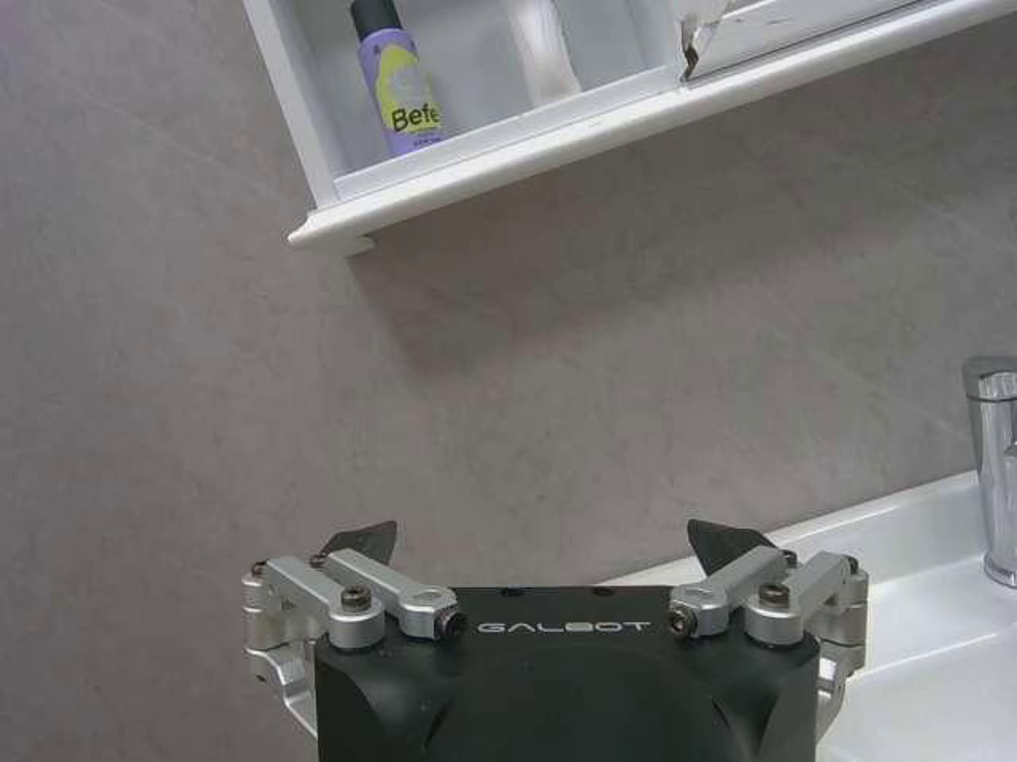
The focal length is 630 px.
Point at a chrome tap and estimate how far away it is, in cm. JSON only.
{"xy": [990, 377], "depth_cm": 34.9}
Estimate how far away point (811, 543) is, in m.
0.41
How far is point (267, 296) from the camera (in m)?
0.41
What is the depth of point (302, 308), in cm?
41.0
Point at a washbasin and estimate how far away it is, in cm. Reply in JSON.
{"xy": [933, 694], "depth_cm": 34.5}
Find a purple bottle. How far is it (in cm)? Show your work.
Position in the image: (393, 72)
Edges: (366, 82), (418, 63)
Span in pixels = sqrt((418 - 366)^2 + (82 - 63)^2) = 55 px
Actual span: about 3.0 cm
Depth = focal length * actual span / span in pixels = 630 * 3.0 / 55 = 34.4 cm
